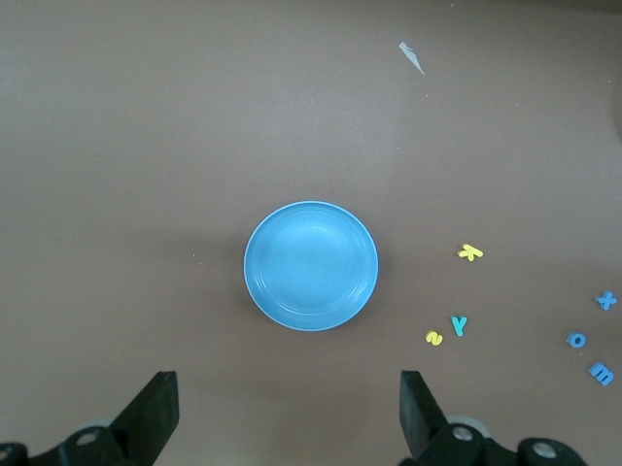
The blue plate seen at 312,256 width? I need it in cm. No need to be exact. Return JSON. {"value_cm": 20}
